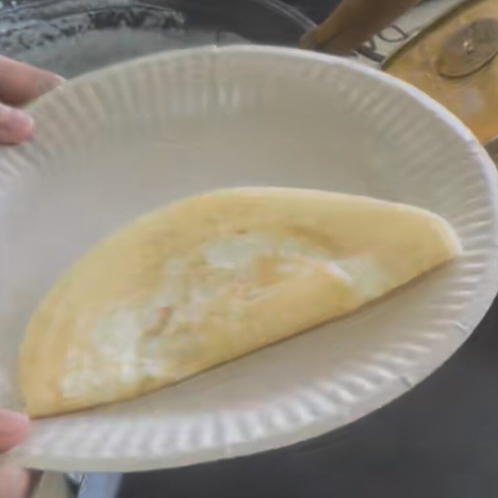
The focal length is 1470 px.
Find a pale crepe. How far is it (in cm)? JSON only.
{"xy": [216, 287], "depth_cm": 71.3}
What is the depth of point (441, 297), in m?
0.679
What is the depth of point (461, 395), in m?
0.776
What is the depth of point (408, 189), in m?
0.745
